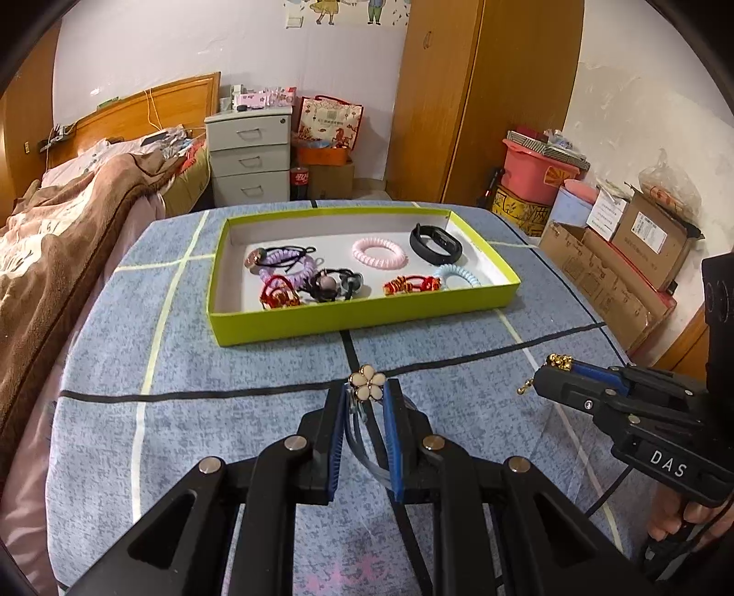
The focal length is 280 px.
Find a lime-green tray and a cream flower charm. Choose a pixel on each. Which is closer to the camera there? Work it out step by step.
Lime-green tray: pixel (307, 319), depth ≈ 19.4 cm
Cream flower charm: pixel (368, 381), depth ≈ 11.8 cm
Depths: 11.8 < 19.4
Closer: cream flower charm
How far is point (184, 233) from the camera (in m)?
0.293
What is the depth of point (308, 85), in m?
1.192
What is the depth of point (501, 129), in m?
0.828
